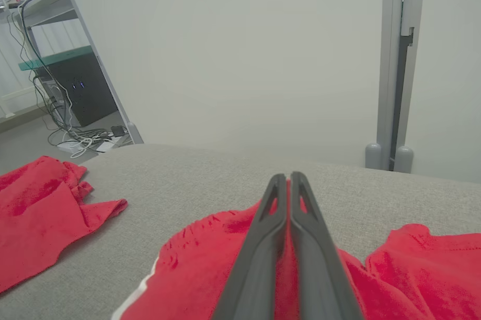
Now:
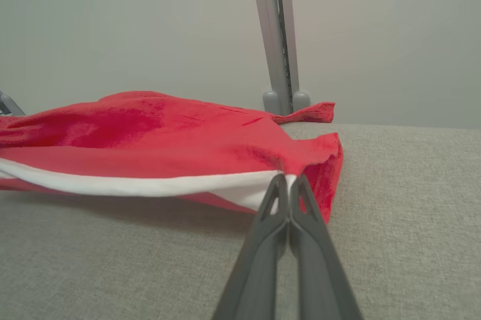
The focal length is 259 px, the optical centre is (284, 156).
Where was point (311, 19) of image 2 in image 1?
[430, 86]
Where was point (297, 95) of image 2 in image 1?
[401, 149]
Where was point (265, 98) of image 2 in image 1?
[368, 149]
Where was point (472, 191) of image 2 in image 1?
out of view
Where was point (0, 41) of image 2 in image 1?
[142, 80]
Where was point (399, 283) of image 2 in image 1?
out of view
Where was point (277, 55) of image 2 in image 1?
[389, 113]
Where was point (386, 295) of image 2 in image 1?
out of view
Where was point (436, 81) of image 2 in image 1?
out of view
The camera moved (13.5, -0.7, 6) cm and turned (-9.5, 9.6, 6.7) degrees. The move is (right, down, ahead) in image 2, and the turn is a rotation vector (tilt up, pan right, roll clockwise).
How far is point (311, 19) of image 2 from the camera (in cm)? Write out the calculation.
Same point in image 1: (430, 86)
Lens distortion: small
Corrected for the turn = (430, 86) rotated by (9.5, -9.6, -6.7) degrees = (373, 30)
Disparity in x = 373 - 311 = 62 px
Pixels from centre = 373 - 284 = 89 px
Depth = (focal length * move right - pixels from centre * move ahead) / disparity = (259 * 13.5 - 89 * 6) / 62 = (3496.5 - 534) / 62 = 2962.5 / 62 = 47.8 cm
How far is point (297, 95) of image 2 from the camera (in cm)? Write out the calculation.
Same point in image 1: (401, 149)
Lens distortion: small
Corrected for the turn = (401, 149) rotated by (9.5, -9.6, -6.7) degrees = (350, 96)
Disparity in x = 350 - 297 = 53 px
Pixels from centre = 350 - 284 = 66 px
Depth = (focal length * move right - pixels from centre * move ahead) / disparity = (259 * 13.5 - 66 * 6) / 53 = (3496.5 - 396) / 53 = 3100.5 / 53 = 58.5 cm
